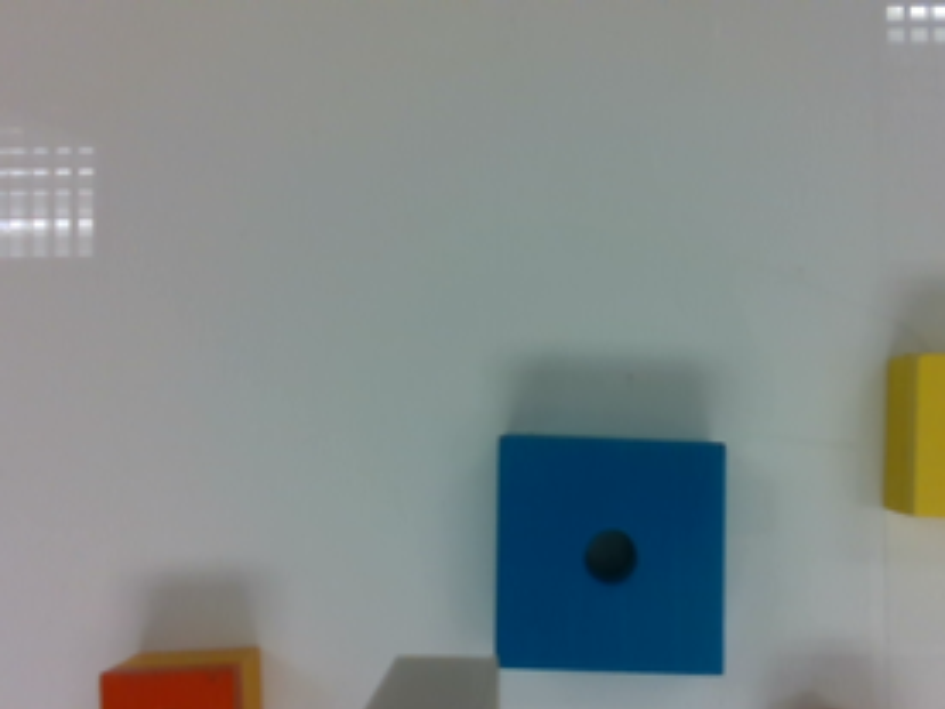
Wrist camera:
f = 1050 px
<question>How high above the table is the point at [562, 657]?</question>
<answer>It's 28 mm up.</answer>
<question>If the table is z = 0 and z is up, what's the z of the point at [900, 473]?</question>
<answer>Its height is 15 mm.</answer>
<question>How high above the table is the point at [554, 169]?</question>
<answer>It's 0 mm up.</answer>
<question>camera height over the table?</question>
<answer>The camera is at 345 mm.</answer>
